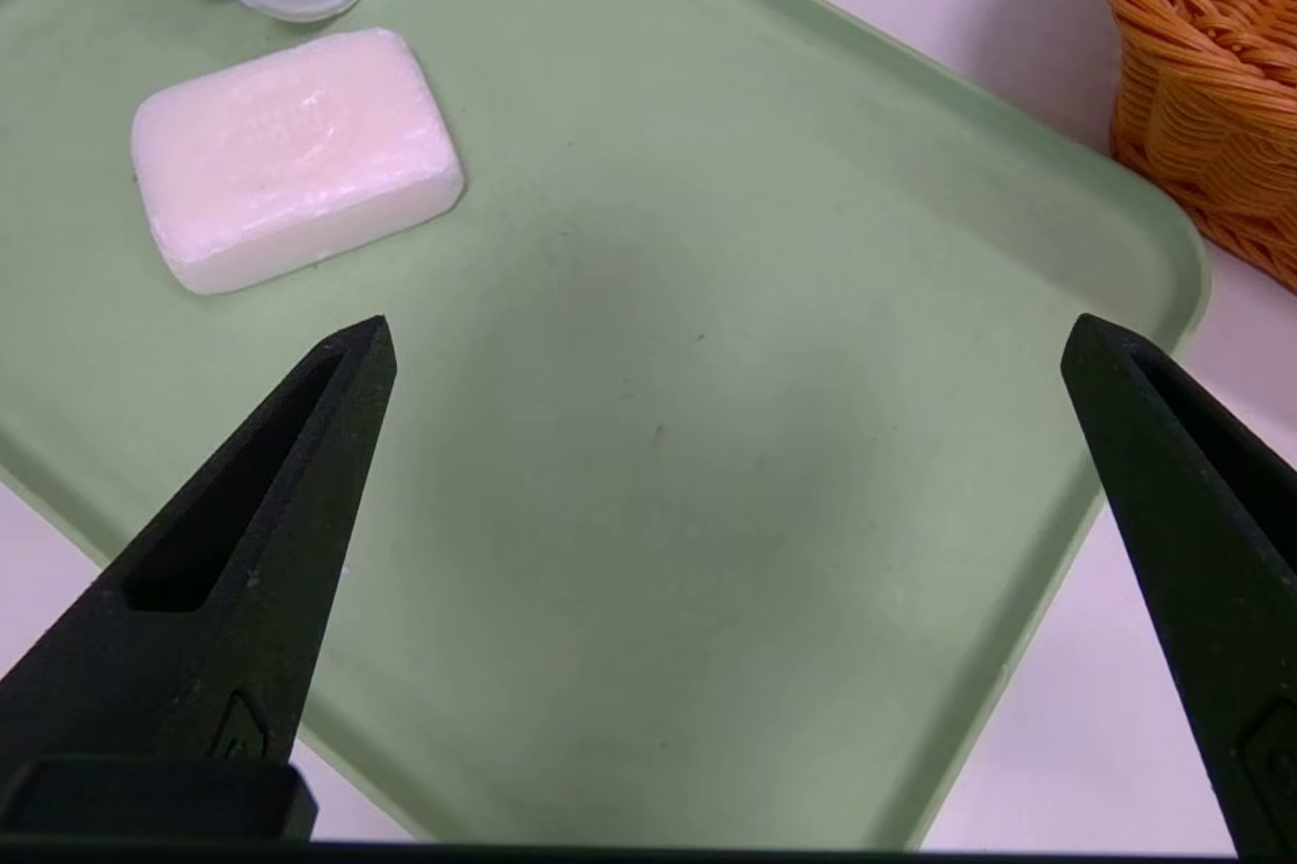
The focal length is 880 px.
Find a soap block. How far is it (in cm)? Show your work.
Pixel: (299, 152)
Edge pixels: (145, 210), (437, 105)
Span in pixels = √((437 - 145)² + (210 - 105)²) = 310 px
Physical span ≈ 8.5 cm
Distance = focal length × physical span / span in pixels = 880 × 8.5 / 310 = 24.1 cm
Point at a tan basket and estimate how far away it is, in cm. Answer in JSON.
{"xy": [1293, 146], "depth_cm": 20.0}
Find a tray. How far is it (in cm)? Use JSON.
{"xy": [723, 229], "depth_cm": 27.4}
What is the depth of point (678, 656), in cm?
22.7
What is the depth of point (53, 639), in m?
0.069
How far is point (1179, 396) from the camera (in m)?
0.099
